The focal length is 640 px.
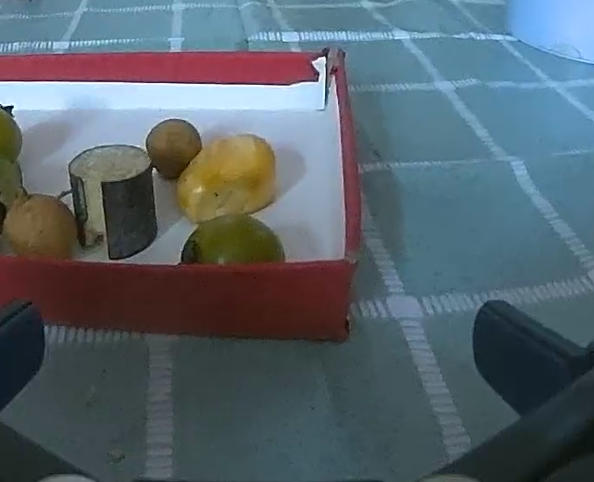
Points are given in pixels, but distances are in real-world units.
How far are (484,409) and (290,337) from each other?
0.231 feet

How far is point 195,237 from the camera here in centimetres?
22.4

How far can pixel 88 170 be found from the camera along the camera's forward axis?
25.0 cm

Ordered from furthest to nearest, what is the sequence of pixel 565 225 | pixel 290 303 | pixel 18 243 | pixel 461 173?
1. pixel 461 173
2. pixel 565 225
3. pixel 18 243
4. pixel 290 303

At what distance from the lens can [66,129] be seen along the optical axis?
349 millimetres

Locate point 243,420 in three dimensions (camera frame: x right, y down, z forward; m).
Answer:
(-0.016, 0.056, 0.199)

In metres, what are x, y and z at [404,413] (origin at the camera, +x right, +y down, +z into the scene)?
(0.034, 0.056, 0.203)

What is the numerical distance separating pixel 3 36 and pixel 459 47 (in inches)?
15.09

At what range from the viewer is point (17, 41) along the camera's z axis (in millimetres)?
489

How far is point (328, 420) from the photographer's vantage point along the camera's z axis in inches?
7.85

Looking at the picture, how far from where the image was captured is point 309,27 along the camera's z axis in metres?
0.518

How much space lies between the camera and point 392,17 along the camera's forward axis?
55.3 cm

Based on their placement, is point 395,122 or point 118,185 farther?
point 395,122

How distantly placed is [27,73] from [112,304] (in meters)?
0.217

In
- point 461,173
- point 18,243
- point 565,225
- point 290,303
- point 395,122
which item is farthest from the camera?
point 395,122

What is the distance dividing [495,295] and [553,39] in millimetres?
332

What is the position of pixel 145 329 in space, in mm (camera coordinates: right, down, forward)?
(-52, 31, 222)

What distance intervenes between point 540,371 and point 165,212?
0.214m

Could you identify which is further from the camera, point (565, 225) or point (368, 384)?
point (565, 225)

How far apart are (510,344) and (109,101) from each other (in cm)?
31.2

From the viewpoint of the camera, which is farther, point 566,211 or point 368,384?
point 566,211

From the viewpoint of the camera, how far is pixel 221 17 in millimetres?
549

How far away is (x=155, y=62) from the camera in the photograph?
1.187ft
